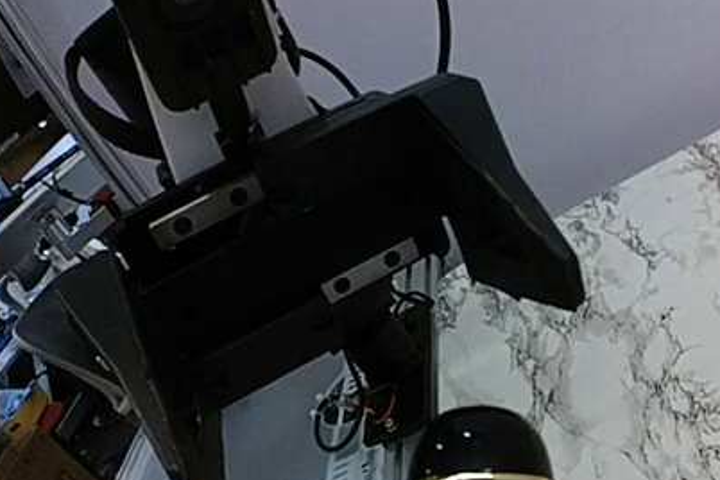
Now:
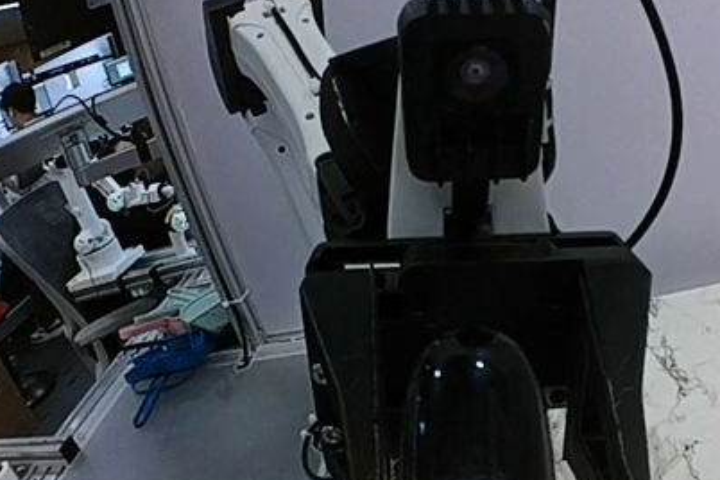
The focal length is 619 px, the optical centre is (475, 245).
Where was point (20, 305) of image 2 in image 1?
[76, 401]
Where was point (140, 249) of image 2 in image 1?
hidden
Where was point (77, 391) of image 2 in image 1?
hidden
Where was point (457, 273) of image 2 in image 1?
moved
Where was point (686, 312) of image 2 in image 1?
[646, 190]
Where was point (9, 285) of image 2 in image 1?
[60, 385]
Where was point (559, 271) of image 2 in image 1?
moved
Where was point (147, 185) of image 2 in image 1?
hidden
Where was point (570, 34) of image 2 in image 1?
out of view
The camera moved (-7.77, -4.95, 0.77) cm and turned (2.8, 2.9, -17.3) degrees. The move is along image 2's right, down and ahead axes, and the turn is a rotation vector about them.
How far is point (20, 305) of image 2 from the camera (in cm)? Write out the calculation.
In image 1: (76, 401)
Lens distortion: too large to triangulate
Depth ≈ 280.8 cm
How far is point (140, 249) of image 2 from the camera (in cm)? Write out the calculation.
In image 1: hidden, so can't triangulate
Depth ≈ 125.0 cm
